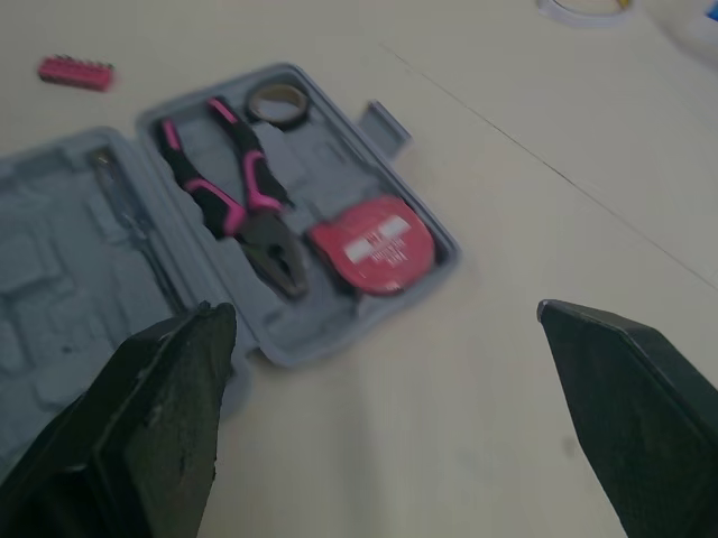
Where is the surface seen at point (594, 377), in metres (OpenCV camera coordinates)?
(0.042, 0.019, 0.079)

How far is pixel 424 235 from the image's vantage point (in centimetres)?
25.0

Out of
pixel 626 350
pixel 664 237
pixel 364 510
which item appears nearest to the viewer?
pixel 626 350

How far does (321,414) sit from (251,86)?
0.719 ft

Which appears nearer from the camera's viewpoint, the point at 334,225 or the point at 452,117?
the point at 334,225

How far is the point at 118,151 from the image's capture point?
25.9 centimetres

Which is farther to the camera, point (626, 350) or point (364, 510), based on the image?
point (364, 510)

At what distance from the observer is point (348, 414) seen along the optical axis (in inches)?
8.88

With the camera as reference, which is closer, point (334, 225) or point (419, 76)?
point (334, 225)

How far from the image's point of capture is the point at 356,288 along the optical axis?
234 mm

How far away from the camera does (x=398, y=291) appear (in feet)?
0.777

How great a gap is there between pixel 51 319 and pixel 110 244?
0.049 metres

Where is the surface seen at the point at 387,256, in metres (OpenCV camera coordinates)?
(0.016, -0.009, 0.241)

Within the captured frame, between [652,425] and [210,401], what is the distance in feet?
0.242

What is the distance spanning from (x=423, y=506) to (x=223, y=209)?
0.186 meters

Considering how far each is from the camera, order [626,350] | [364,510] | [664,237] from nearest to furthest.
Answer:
1. [626,350]
2. [364,510]
3. [664,237]

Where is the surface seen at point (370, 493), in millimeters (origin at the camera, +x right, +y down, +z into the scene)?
(6, 105, 209)

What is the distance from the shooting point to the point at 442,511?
207 mm

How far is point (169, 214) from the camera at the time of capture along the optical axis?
0.245 meters

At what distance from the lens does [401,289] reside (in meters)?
0.237

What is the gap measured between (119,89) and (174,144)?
0.383 feet

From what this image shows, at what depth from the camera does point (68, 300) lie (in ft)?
0.761

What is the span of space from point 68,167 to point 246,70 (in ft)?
0.534
